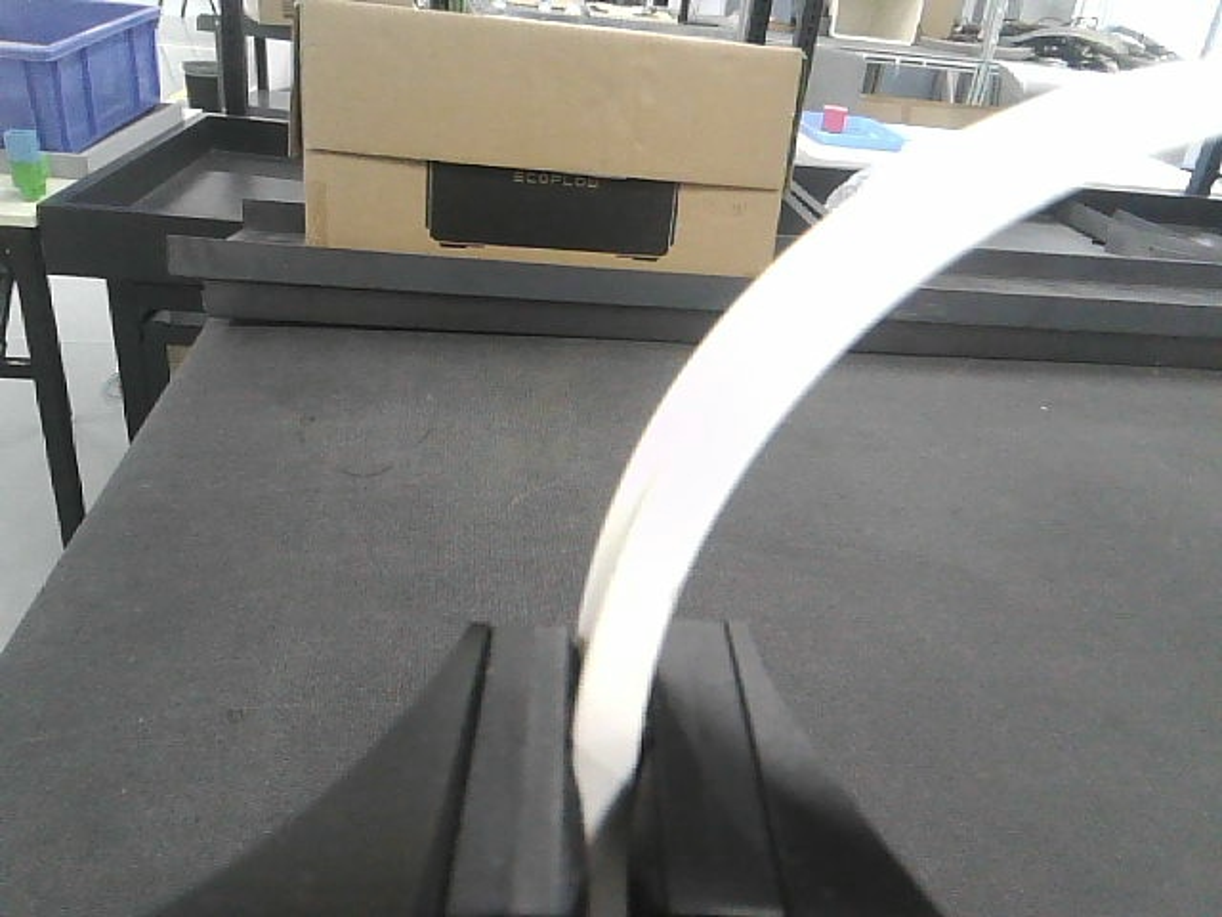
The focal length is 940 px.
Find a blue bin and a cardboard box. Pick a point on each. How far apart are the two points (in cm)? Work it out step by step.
Blue bin: pixel (77, 67), depth ≈ 128.7 cm
Cardboard box: pixel (545, 134), depth ≈ 86.9 cm
Difference across the image ≈ 68.5 cm
Depth difference = 128.7 - 86.9 = 41.8 cm
Distance = √(difference across the image² + depth difference²) = √(68.5² + 41.8²) = 80.2 cm
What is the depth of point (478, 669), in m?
0.09
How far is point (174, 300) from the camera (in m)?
1.28
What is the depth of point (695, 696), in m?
0.09
